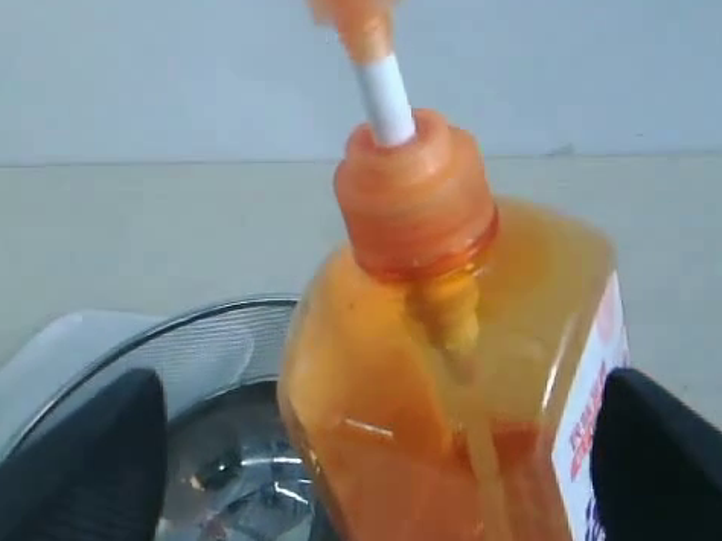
depth at the bottle at <433, 390> (centimetres) = 17
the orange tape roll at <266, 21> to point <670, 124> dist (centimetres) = not in this picture
